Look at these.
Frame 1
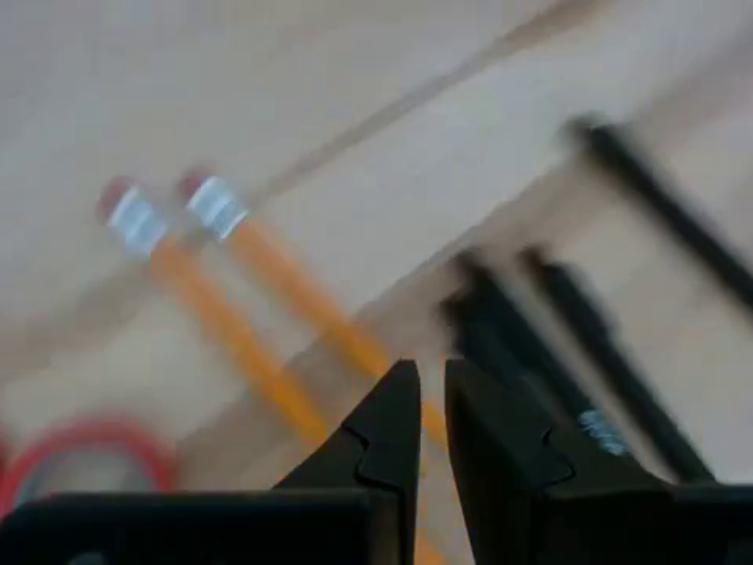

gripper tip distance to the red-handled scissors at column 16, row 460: 10.3 centimeters
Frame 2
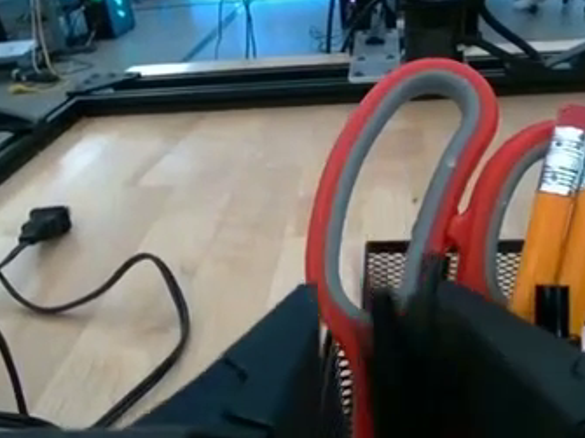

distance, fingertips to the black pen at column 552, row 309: 3.2 centimeters
